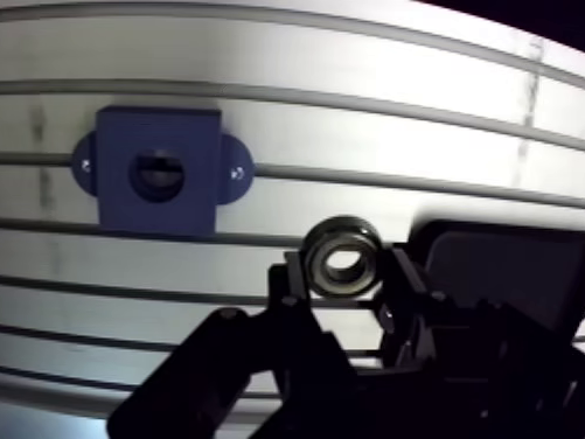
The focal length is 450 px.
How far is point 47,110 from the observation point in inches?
10.04

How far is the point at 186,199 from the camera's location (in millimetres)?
265

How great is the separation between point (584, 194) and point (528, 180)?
0.070 metres

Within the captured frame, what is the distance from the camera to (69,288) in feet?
1.018

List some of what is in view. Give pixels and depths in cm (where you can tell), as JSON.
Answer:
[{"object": "bearing", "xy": [342, 256]}, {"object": "blue housing", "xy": [161, 171], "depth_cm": 26.6}]

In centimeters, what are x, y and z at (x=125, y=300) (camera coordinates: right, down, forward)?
(-12.5, 6.1, 31.6)

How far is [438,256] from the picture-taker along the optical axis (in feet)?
1.070

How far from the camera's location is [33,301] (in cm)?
30.8

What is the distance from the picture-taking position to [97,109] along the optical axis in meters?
0.261

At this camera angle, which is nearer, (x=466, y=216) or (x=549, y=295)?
(x=466, y=216)

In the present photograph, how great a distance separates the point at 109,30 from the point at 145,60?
0.031 meters

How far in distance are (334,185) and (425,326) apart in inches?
7.28

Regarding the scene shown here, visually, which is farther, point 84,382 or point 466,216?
point 84,382

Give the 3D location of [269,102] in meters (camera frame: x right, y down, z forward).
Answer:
(-0.014, -0.073, 0.274)

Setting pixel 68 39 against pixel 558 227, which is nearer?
pixel 68 39

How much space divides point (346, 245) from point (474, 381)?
0.088m

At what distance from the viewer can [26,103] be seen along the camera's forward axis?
0.822ft

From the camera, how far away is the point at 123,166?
253 millimetres
